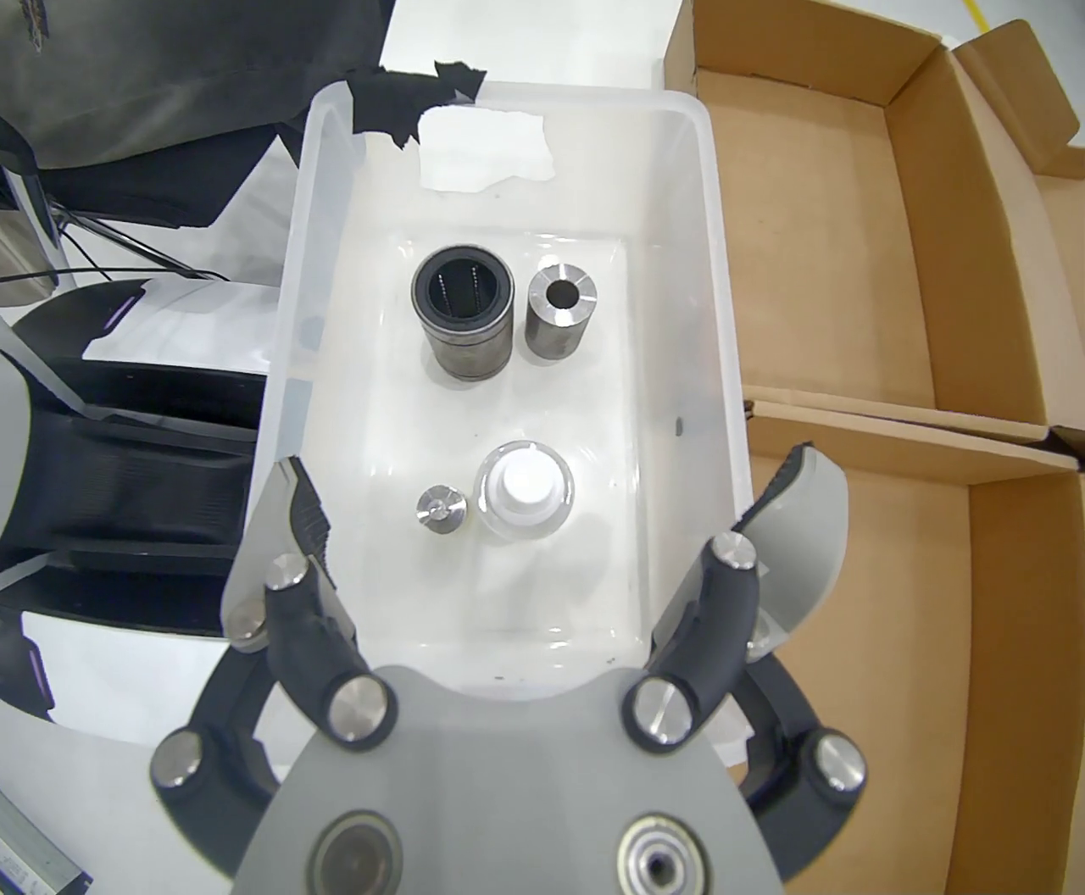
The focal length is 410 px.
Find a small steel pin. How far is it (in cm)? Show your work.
Pixel: (442, 510)
Endpoints: (429, 528), (455, 489)
Size in the image = sqrt((455 - 429)**2 + (528 - 489)**2) = 47 px
Real size ~ 2.5 cm
Depth = focal length * real size / size in the image = 410 * 2.5 / 47 = 21.8 cm
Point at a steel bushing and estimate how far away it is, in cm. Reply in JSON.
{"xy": [561, 311], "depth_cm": 22.2}
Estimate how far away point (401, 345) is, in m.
0.27
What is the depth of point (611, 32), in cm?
33.5
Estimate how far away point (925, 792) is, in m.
0.22
